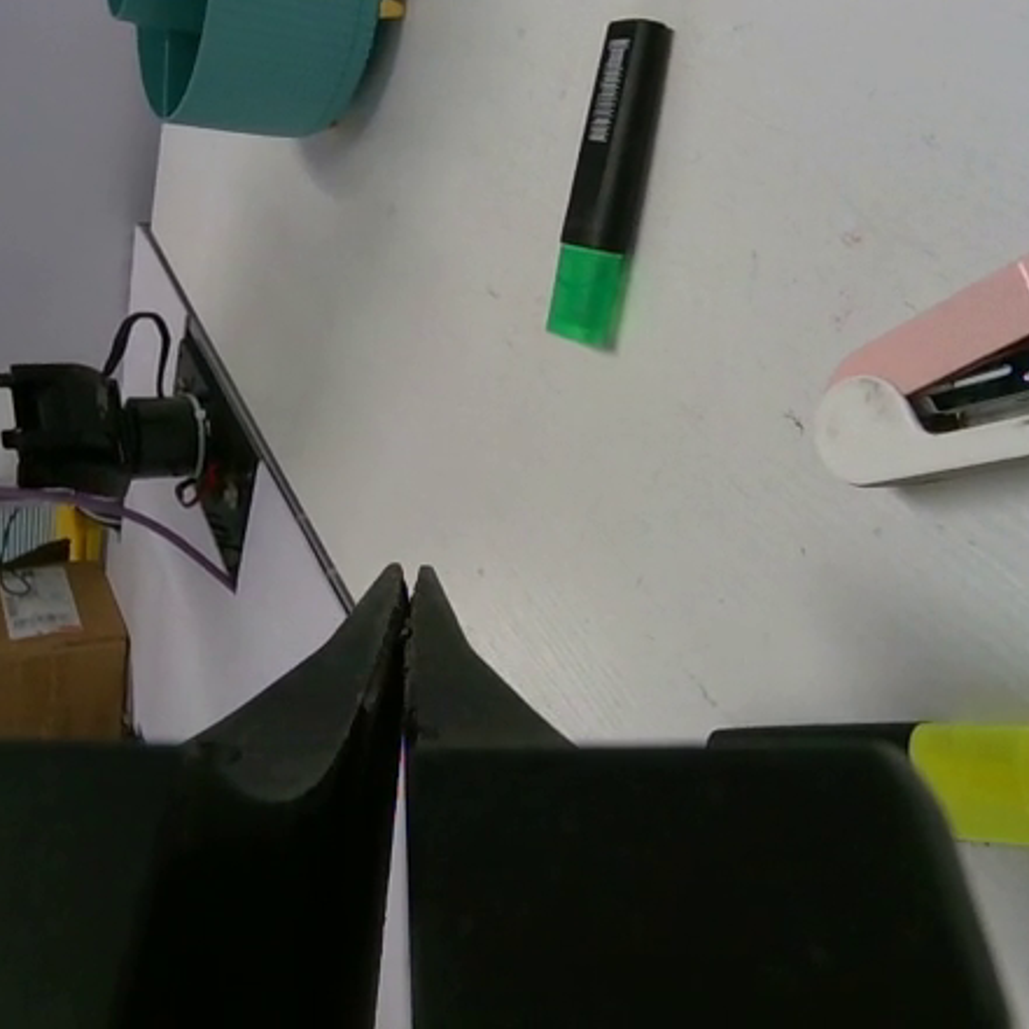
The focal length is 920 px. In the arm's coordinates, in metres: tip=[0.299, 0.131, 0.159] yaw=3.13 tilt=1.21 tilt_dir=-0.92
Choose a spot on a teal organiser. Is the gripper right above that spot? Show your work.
Teal organiser: pixel (253, 3)
Going straight down, the gripper lands at: (931, 535)
Offset right in the image ≈ -0.263 m
Offset up in the image ≈ 0.210 m
Image right, in the arm's axes = (cos(yaw), sin(yaw)) = (cos(3.13), sin(3.13)) = (-1.000, 0.012)
Image up, in the arm's axes = (-sin(yaw), cos(yaw)) = (-0.012, -1.000)
Move = offset right · image right + offset up · image up = -0.263 · (-1.000, 0.012) + 0.210 · (-0.012, -1.000) = (0.260, -0.213) m
Goal = tip + move = (0.299, 0.131) + (0.260, -0.213) = (0.559, -0.082) m
Distance to move = √(0.260² + (-0.213)²) = 0.336 m
Lined up (within 0.02 m)? 0.336 ≥ 0.02, so no
